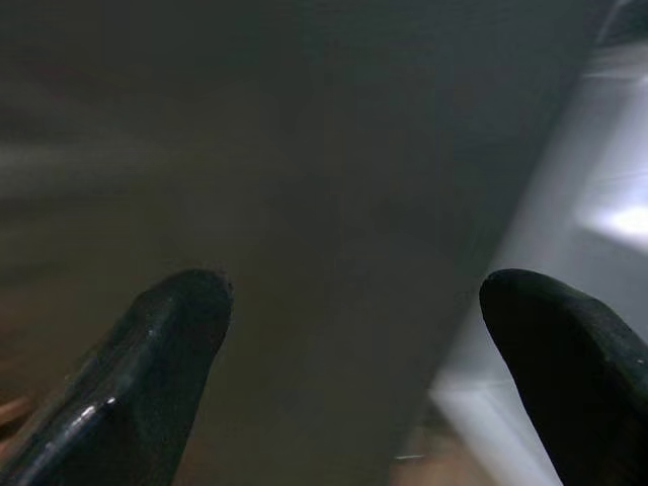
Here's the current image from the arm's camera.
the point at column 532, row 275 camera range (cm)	8.8
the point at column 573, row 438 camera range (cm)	6.9
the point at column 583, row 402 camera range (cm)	6.6
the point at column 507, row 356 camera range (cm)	9.1
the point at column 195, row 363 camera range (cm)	7.8
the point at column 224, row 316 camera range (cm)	9.4
